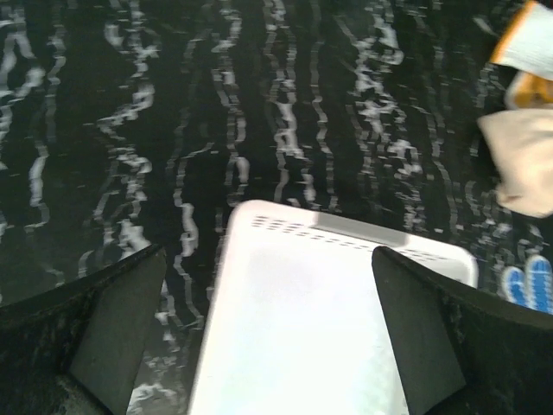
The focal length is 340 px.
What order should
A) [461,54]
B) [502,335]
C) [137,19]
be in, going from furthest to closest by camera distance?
[461,54] → [137,19] → [502,335]

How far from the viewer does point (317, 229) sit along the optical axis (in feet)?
0.96

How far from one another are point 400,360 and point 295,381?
0.769 feet

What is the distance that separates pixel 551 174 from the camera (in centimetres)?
34.4

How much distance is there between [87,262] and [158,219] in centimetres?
7.7

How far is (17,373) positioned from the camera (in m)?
0.06

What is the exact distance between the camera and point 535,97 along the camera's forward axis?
0.41 meters

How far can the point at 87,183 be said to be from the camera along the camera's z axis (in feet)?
1.08

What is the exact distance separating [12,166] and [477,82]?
1.708 feet

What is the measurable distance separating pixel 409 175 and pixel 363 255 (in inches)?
4.50

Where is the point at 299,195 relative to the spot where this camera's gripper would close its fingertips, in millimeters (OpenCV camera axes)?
(32, -34, 208)

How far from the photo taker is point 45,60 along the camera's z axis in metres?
0.34

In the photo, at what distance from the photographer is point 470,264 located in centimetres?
28.2

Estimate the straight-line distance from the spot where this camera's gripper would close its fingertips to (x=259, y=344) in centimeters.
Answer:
20.5

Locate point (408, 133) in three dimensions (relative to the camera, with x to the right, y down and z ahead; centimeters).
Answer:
(15.8, -8.8, 38.6)

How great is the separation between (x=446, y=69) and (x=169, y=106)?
32.8 centimetres

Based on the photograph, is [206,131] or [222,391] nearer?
[222,391]

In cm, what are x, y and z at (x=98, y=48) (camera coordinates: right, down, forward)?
(-17.9, -16.8, 34.8)

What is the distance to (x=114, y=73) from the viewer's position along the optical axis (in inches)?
13.66

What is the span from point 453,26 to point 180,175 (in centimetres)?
37.9

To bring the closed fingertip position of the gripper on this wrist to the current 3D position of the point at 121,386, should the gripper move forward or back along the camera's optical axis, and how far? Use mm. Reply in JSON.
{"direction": "back", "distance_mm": 42}

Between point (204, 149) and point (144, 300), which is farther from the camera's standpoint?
point (204, 149)

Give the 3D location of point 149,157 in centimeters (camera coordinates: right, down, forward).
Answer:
(-12.2, -5.3, 34.1)

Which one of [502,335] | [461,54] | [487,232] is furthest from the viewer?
[461,54]

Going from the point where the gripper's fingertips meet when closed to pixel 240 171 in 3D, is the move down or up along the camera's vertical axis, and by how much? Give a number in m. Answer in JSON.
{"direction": "up", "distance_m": 0.059}

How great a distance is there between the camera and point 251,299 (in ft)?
1.07
